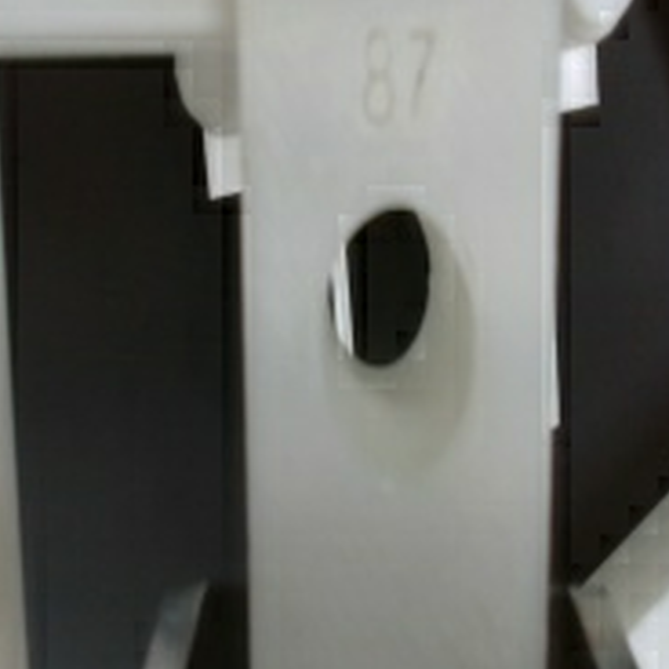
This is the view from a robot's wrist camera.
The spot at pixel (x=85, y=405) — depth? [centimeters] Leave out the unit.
23.5

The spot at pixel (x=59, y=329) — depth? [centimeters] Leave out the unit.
23.1

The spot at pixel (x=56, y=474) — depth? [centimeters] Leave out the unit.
23.9

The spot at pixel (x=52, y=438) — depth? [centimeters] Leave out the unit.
23.7

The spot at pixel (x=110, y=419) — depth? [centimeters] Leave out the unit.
23.5

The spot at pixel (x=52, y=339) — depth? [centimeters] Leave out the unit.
23.2

